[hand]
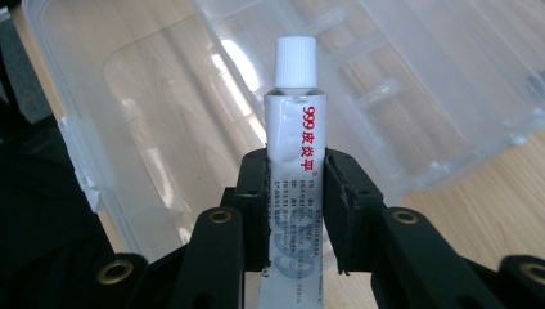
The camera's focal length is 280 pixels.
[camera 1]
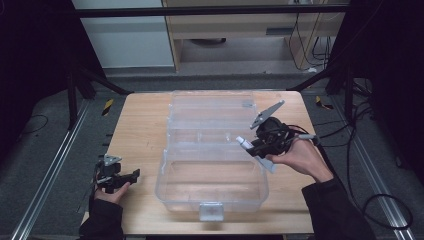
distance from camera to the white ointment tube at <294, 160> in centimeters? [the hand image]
9.7 cm

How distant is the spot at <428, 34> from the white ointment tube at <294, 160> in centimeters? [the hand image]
35.0 cm

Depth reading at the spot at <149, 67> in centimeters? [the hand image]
33.1 cm

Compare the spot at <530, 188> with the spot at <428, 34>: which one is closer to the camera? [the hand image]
The spot at <530, 188>

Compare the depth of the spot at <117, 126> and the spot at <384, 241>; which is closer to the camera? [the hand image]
The spot at <384, 241>

